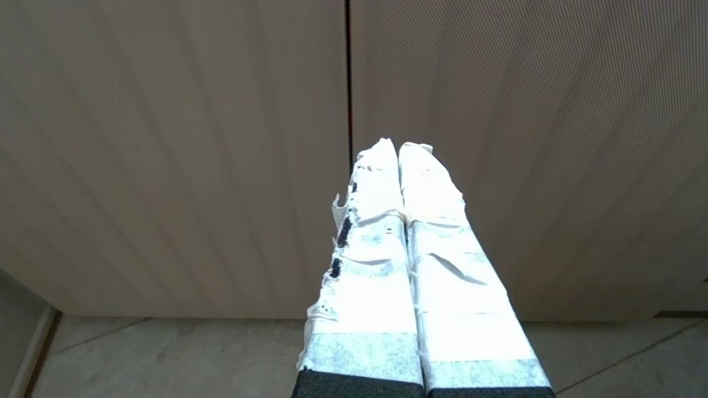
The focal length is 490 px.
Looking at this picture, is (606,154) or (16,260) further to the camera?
(16,260)

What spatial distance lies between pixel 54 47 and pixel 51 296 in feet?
1.57

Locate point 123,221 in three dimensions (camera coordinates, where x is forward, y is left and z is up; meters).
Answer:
(0.485, 0.226, -0.022)

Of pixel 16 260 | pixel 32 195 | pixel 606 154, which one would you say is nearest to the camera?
pixel 606 154

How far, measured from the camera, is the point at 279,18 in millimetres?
281

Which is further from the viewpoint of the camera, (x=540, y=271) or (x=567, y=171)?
(x=540, y=271)

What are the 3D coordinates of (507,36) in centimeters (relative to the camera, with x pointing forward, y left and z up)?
(28.9, -9.1, 9.6)

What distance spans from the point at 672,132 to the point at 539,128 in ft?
0.33

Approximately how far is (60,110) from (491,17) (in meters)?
0.30

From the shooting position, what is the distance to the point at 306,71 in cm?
31.4

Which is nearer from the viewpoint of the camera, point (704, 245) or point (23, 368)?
point (704, 245)

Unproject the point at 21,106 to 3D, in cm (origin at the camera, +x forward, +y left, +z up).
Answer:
(35.0, 23.6, 6.6)

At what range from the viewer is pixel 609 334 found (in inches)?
29.50

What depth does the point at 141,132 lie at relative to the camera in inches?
14.54

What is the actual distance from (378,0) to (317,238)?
28.1 cm

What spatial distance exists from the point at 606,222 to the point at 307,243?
0.968ft

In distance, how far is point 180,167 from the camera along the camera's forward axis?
1.330 ft

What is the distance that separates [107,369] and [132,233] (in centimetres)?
34.4

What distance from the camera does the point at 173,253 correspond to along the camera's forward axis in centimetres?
54.1

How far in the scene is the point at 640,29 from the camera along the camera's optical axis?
0.932 ft

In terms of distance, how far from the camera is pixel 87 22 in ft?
0.94

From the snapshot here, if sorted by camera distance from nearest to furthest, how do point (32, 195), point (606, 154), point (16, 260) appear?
point (606, 154) < point (32, 195) < point (16, 260)

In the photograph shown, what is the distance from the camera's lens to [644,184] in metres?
0.42
